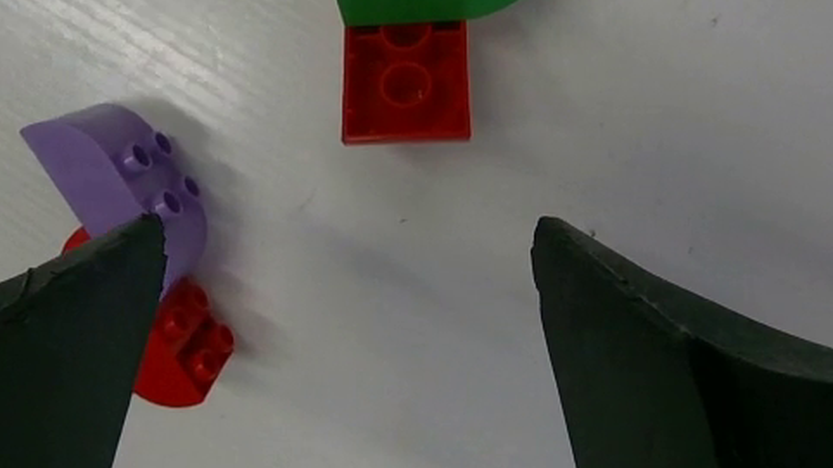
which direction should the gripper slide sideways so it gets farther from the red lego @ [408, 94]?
Left

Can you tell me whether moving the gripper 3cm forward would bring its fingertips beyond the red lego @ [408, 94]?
No

